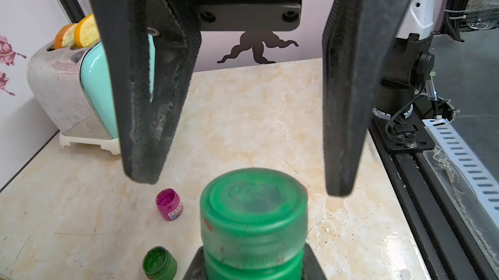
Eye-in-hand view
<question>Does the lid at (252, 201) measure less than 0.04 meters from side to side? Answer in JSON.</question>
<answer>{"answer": true}</answer>
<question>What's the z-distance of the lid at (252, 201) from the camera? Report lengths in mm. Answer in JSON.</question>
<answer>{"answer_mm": 72}</answer>
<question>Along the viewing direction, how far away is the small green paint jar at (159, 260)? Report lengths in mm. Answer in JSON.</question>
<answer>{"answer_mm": 308}</answer>
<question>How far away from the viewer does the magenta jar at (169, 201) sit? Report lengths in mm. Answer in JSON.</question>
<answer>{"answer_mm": 377}</answer>
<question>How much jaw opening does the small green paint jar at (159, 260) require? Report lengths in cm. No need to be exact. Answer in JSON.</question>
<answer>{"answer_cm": 4}</answer>
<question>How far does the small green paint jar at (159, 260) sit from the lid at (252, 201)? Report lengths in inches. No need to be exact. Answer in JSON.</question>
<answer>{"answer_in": 12}</answer>
